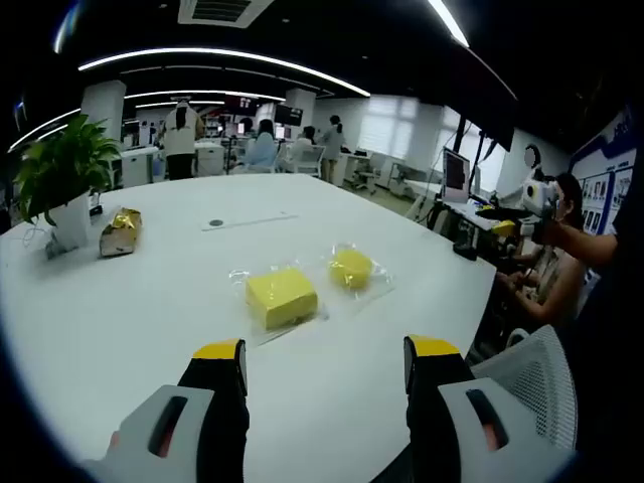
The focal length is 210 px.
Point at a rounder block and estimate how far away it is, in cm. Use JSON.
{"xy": [351, 268], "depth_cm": 37.4}
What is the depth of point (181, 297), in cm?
27.4
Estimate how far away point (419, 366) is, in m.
0.07
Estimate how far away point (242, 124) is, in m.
2.94
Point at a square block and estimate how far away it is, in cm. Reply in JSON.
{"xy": [281, 298], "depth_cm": 27.4}
